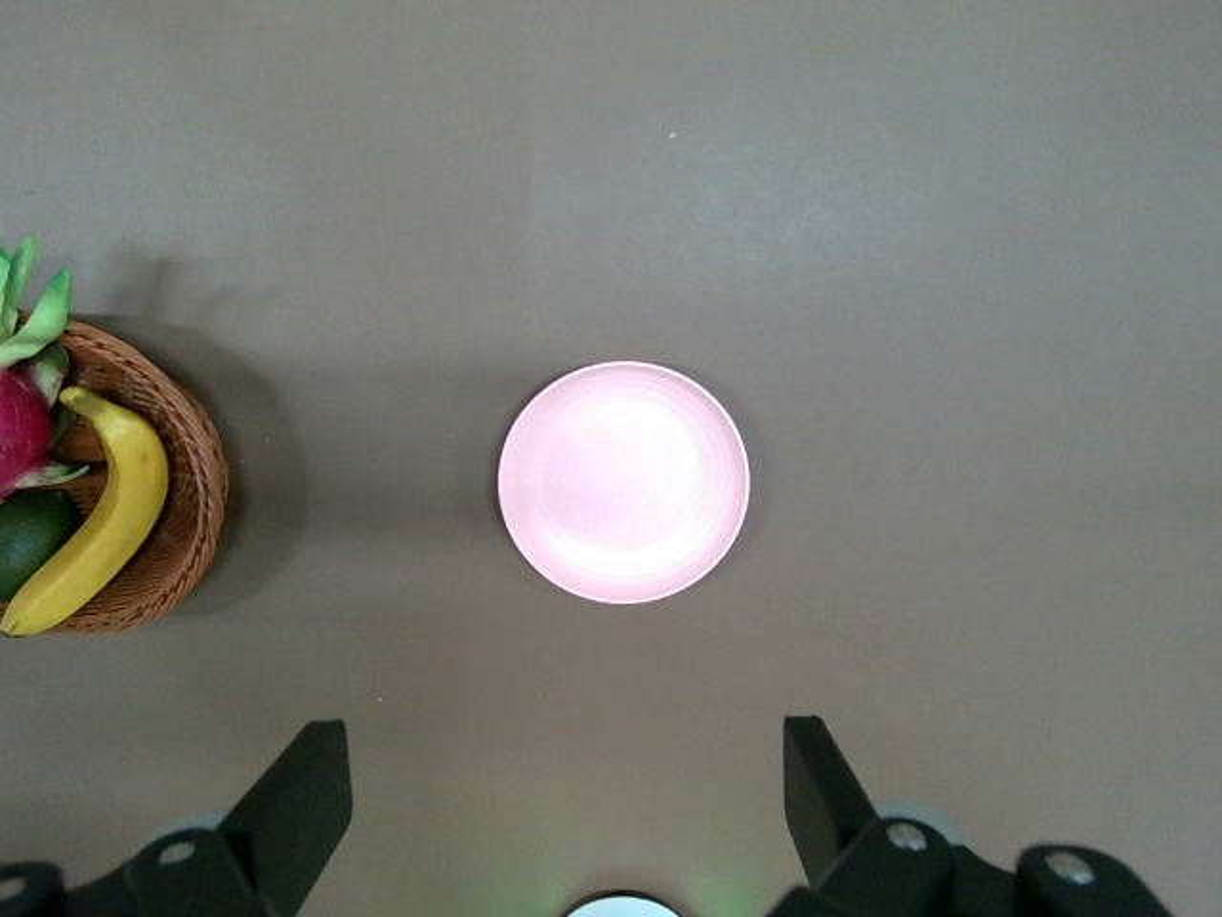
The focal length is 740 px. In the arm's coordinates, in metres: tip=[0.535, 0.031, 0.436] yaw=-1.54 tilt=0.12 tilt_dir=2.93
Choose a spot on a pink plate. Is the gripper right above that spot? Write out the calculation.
Pink plate: at (625, 484)
Going straight down, the gripper lands at: (611, 414)
Gap right in the picture: about 0.011 m
Gap up in the picture: about -0.056 m
Picture right, in the arm's axes = (cos(yaw), sin(yaw)) = (cos(-1.54), sin(-1.54)) = (0.031, -1.000)
Picture up, in the arm's axes = (-sin(yaw), cos(yaw)) = (1.000, 0.031)
Move = gap right * picture right + gap up * picture up = 0.011 * (0.031, -1.000) + (-0.056) * (1.000, 0.031) = (-0.056, -0.013) m
Target = tip + move = (0.535, 0.031) + (-0.056, -0.013) = (0.479, 0.018) m
Distance to move = sqrt((-0.056)^2 + (-0.013)^2) = 0.057 m
Lined up (within 0.02 m)? 0.057 >= 0.02, so no
